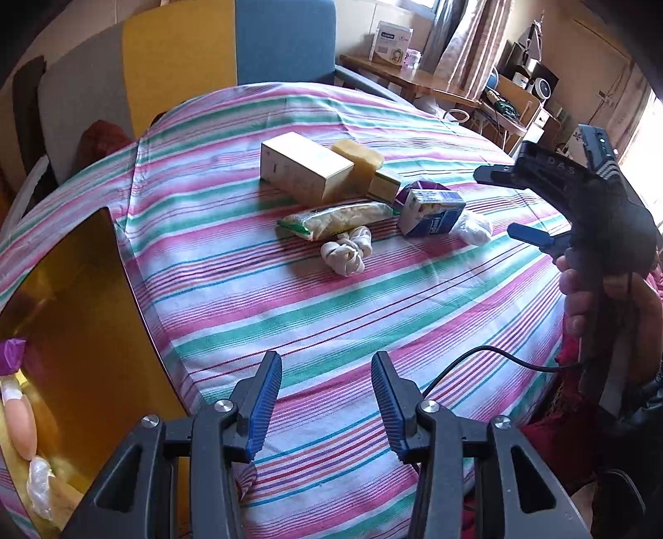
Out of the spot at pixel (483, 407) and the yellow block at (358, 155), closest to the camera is the spot at pixel (483, 407).
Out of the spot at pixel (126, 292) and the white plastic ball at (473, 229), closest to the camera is the spot at pixel (126, 292).
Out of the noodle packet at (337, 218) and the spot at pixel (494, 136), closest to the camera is the noodle packet at (337, 218).
